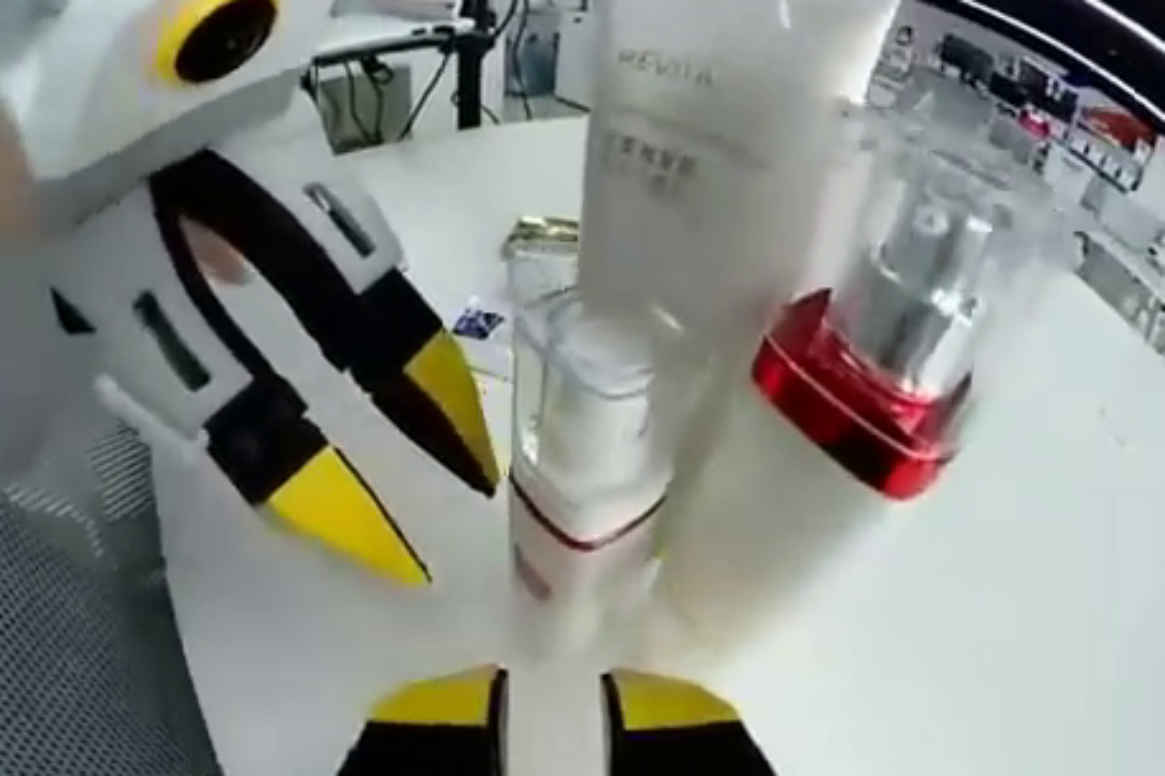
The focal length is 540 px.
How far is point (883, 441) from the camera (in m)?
0.067
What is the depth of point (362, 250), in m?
0.133
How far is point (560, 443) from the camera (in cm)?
9.3
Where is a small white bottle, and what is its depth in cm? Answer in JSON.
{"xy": [591, 479], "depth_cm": 9.6}
